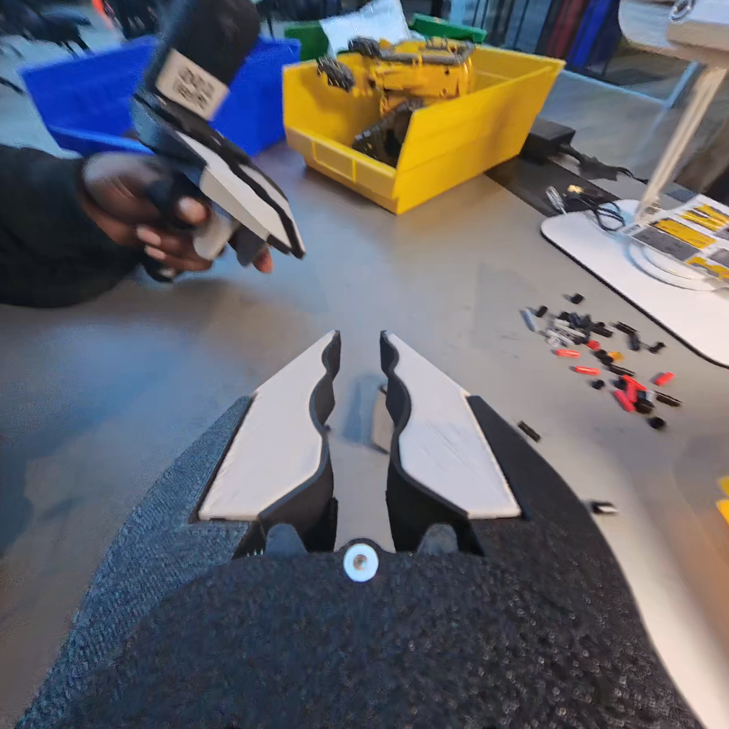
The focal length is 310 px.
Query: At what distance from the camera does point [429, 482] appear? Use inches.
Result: Point [429, 482] sits about 2.7 in away.
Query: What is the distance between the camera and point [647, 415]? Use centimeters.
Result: 21.3 cm or so.
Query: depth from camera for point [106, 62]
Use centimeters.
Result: About 41.2 cm.
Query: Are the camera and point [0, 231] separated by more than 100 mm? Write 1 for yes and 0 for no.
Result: 1
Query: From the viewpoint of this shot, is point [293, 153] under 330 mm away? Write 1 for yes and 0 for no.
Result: 0
